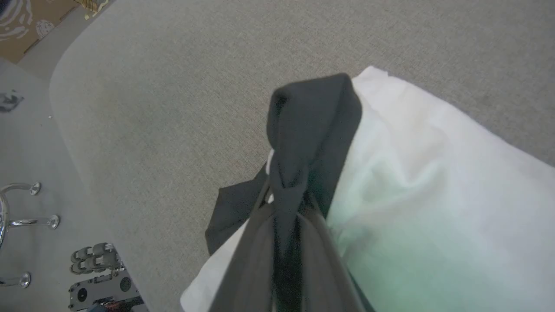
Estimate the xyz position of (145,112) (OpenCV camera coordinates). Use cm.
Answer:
(-12.3, -4.1, 19.6)

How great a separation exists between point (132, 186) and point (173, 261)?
0.237ft

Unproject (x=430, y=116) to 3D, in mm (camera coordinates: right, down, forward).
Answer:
(94, -24, 129)

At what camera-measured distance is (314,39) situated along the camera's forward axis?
181 millimetres

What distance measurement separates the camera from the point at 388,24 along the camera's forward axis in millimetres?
172

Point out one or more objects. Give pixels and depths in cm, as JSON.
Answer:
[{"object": "garment", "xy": [433, 173], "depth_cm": 12.0}]

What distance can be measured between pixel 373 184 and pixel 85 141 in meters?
0.260

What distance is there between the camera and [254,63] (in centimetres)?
18.6

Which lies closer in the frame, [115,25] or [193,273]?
[193,273]

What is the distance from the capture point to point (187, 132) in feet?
0.578

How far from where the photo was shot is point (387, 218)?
12.2cm

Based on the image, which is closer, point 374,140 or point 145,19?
point 374,140

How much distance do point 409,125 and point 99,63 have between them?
319 mm

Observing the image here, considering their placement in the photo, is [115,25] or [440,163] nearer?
[440,163]

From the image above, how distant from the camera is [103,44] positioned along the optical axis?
249 millimetres

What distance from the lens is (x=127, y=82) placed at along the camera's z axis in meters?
0.215

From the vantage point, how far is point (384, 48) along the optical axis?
164 millimetres

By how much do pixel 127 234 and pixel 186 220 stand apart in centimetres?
5.3
